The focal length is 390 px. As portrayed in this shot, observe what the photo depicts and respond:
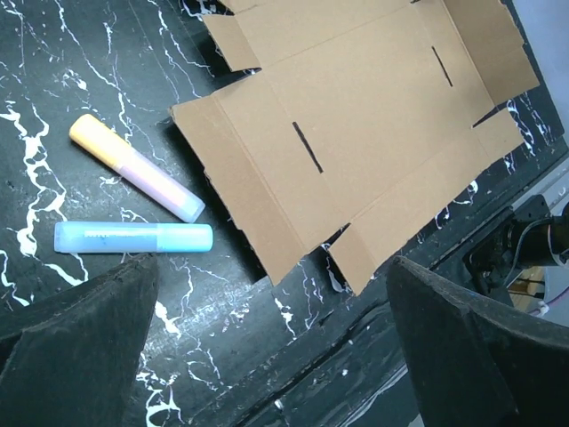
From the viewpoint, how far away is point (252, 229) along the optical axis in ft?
1.089

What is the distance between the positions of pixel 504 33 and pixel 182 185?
0.477 meters

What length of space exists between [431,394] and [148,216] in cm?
26.5

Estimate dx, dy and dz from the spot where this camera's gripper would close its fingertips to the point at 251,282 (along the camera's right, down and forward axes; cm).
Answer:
(-2.6, 4.4, 20.3)

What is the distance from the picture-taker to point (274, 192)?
37.4cm

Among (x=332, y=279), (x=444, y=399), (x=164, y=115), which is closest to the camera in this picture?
(x=444, y=399)

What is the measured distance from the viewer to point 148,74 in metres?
0.333

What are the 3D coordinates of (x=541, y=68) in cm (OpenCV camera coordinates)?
(43.6, -24.6, 65.3)

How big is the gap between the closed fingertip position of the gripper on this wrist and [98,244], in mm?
191

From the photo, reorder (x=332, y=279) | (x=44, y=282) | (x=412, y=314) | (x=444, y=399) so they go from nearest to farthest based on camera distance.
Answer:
(x=444, y=399), (x=412, y=314), (x=44, y=282), (x=332, y=279)

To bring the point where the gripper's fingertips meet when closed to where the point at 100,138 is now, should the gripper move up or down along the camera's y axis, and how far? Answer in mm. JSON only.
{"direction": "up", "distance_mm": 77}

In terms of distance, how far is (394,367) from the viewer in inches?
16.42

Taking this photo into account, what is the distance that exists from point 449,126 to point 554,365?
497 millimetres

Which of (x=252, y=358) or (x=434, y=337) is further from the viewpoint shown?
(x=252, y=358)

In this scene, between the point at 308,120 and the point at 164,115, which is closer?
the point at 164,115

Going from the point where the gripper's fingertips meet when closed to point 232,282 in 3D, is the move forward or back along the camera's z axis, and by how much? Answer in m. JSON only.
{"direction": "forward", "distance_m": 0.195}

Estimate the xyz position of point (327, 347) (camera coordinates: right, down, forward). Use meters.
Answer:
(0.043, 0.134, 0.385)

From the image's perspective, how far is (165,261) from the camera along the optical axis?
31.9 centimetres

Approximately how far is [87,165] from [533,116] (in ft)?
2.098

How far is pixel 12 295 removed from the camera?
0.876 feet

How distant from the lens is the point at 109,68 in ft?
1.045

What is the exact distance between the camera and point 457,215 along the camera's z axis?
0.497 m

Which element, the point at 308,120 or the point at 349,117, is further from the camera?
the point at 349,117

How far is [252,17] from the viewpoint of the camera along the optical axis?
389mm

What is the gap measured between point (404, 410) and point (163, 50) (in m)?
0.436

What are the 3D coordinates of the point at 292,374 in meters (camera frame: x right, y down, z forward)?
(0.008, 0.153, 0.363)

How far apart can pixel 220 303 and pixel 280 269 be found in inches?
2.41
